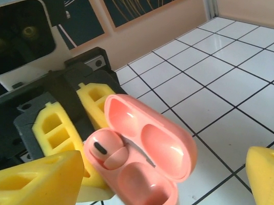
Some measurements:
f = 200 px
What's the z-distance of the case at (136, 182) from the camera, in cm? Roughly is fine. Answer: about 10 cm
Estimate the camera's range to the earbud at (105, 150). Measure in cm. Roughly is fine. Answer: about 10 cm
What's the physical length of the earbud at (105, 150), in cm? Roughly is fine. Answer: about 2 cm
